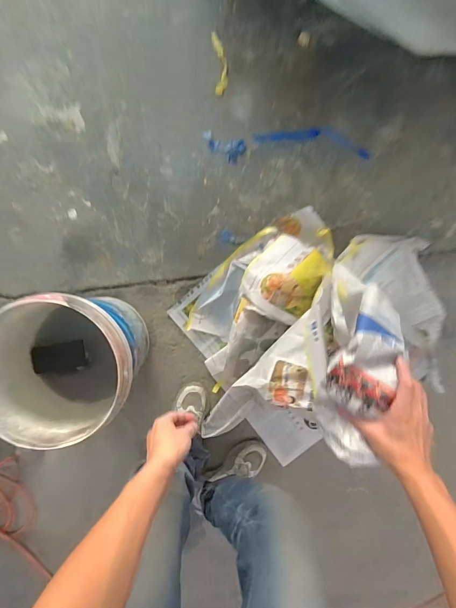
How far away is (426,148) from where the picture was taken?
3.295 ft

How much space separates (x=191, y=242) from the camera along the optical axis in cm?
96.9

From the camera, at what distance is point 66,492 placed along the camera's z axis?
1.023 m

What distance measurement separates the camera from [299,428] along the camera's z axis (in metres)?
1.006

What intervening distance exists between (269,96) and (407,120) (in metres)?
0.440

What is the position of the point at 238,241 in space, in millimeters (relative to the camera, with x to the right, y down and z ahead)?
(32, -192, 971)

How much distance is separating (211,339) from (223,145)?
59.2 centimetres

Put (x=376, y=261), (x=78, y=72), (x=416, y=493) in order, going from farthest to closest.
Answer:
(x=78, y=72)
(x=376, y=261)
(x=416, y=493)

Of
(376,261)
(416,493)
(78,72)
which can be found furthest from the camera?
(78,72)

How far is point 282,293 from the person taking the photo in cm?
77.7

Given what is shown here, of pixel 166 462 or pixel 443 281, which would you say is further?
pixel 443 281

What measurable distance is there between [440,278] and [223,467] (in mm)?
883

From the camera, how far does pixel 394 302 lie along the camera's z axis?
75.8 centimetres

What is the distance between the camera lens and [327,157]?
98.4 centimetres

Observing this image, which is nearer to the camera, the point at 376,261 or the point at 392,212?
the point at 376,261

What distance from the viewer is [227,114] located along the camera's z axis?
0.966 m

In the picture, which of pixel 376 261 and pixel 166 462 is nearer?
pixel 166 462

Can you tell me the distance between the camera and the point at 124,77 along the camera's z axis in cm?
92.9

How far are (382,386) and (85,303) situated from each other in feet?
1.869

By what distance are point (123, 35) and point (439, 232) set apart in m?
1.113

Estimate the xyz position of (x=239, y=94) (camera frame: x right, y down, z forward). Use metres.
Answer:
(0.035, -0.637, 0.955)

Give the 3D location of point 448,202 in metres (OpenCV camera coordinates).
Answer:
(0.722, -0.332, 1.029)

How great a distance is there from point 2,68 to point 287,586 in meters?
1.424
